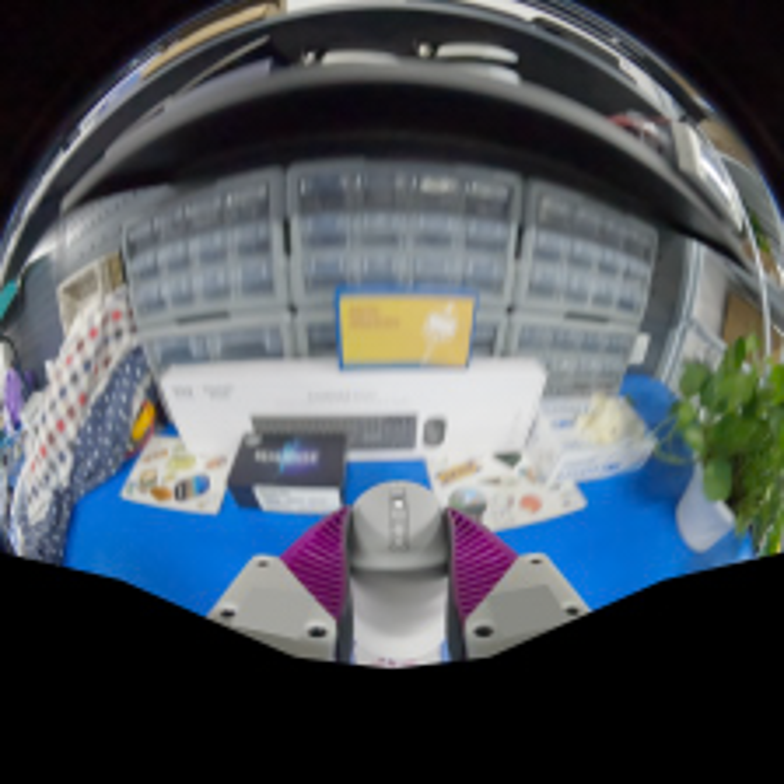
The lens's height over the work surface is 31.3 cm.
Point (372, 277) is 23.7 cm above the work surface.
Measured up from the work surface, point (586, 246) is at 30.8 cm.
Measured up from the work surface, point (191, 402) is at 10.3 cm.
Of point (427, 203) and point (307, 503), point (307, 503) is lower.
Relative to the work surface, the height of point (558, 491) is 0.0 cm.
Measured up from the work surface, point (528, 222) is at 32.3 cm.
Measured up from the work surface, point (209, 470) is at 0.0 cm.
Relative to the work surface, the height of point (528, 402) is 9.4 cm.
